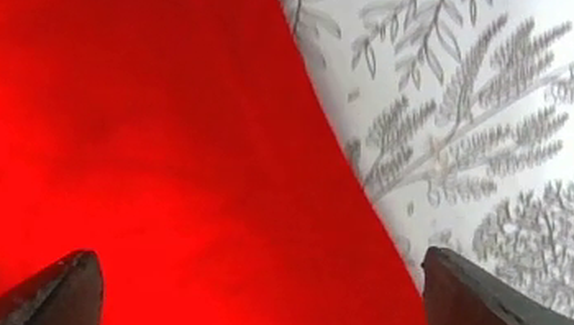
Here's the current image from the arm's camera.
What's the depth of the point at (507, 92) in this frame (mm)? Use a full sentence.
The point at (507, 92) sits 165 mm from the camera.

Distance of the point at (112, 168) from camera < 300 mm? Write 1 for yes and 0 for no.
1

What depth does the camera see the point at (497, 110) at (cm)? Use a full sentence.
The point at (497, 110) appears at a camera distance of 16.7 cm.

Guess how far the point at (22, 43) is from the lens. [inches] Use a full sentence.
The point at (22, 43) appears at a camera distance of 6.6 in.

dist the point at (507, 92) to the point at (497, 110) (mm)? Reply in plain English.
Straight-line distance, the point at (507, 92) to the point at (497, 110): 5 mm.

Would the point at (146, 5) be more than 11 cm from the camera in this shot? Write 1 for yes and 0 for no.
1

